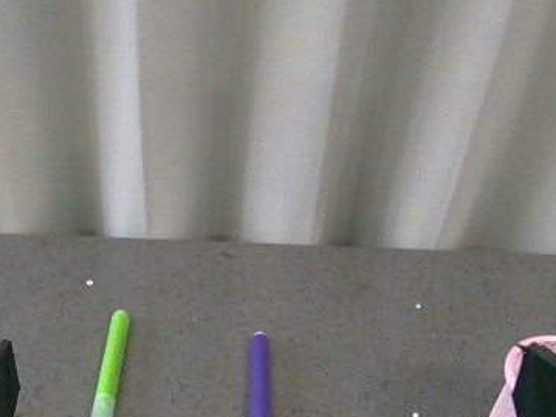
What's the depth to the spot at pixel (313, 25)? No need to be exact.
55 cm
Camera-wise, the spot at pixel (192, 109) or the spot at pixel (226, 230), which is closer?
The spot at pixel (192, 109)
Estimate, in the real 3D scene, the distance from the spot at pixel (192, 109) to the spot at pixel (226, 230). No need to be exact.
16 cm
For the spot at pixel (178, 355) and the spot at pixel (208, 151), whose distance to the camera is larger?
The spot at pixel (208, 151)
Camera distance of the spot at pixel (377, 78)? No need to be exact.
63 cm
Quick one: depth of the spot at pixel (189, 275)? No need to be exact.
60 cm
Using depth, how far is the spot at pixel (208, 151) from the spot at pixel (313, 25)? No need to be exact.
16 cm
